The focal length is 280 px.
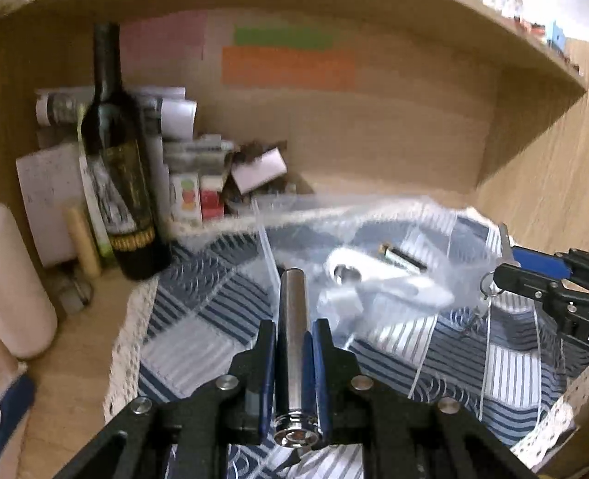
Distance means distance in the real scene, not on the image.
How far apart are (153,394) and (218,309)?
111 mm

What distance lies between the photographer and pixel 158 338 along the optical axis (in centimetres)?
23.0

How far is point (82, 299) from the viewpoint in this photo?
0.853ft

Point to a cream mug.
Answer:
(1,286)

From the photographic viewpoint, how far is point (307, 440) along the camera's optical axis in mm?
76

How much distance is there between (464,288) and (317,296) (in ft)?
0.581

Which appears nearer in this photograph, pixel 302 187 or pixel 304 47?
pixel 304 47

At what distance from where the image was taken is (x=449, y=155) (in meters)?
0.486

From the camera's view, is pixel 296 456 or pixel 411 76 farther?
pixel 411 76

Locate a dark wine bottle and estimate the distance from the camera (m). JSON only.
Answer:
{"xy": [121, 180], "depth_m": 0.236}

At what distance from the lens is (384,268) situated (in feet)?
0.969

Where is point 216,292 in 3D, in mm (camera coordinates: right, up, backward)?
(-83, -56, -290)

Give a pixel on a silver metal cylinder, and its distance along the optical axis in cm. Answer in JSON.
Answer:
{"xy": [291, 342], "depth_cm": 10.5}

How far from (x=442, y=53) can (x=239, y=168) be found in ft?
1.333

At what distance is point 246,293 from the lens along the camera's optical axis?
11.43 inches

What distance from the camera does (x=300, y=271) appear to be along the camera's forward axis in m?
0.154

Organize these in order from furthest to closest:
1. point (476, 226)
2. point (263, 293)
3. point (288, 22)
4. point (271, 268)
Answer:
point (476, 226)
point (288, 22)
point (263, 293)
point (271, 268)

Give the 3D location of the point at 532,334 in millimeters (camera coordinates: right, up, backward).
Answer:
(309, -116, -254)

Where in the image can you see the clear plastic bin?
(370, 254)

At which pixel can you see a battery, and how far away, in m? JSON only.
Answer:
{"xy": [402, 259], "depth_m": 0.353}

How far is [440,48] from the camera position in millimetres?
363

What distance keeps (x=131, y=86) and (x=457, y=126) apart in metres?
0.573
